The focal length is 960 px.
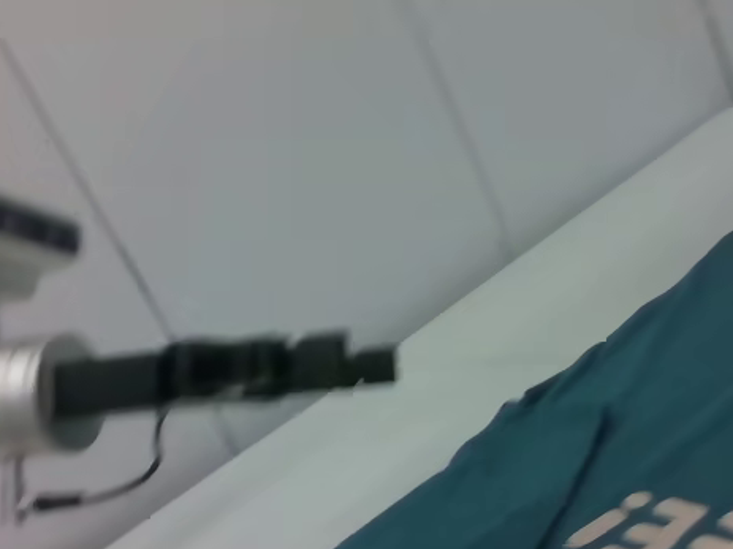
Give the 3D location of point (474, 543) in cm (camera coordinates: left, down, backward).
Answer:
(-6.2, 15.7, -55.0)

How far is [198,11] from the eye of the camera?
956mm

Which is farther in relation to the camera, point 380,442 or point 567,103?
point 567,103

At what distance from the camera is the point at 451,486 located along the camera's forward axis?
0.626 meters

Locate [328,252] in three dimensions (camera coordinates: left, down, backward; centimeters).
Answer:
(4.1, -2.4, -103.4)

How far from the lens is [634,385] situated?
63.1 centimetres

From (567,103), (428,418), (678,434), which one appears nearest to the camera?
(678,434)

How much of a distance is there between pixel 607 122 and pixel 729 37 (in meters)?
0.205

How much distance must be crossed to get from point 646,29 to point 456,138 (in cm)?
30.4

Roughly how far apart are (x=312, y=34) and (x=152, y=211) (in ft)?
0.813

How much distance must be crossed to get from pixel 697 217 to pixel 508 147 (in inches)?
11.39

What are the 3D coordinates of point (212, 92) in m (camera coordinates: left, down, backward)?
(0.150, -0.178, -0.966)

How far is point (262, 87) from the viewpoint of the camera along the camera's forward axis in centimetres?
98.8

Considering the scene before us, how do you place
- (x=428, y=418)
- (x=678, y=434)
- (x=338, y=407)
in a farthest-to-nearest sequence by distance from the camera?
(x=338, y=407)
(x=428, y=418)
(x=678, y=434)

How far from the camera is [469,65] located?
109.1 cm

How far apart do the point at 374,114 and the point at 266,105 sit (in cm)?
12.2

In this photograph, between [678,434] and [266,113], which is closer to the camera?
[678,434]

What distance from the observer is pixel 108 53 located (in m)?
0.915

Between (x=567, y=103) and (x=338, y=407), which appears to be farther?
(x=567, y=103)

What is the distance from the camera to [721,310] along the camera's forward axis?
66.4 centimetres

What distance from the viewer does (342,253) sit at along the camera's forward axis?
3.418 ft

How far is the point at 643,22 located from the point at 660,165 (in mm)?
178

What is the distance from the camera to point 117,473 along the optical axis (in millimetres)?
945
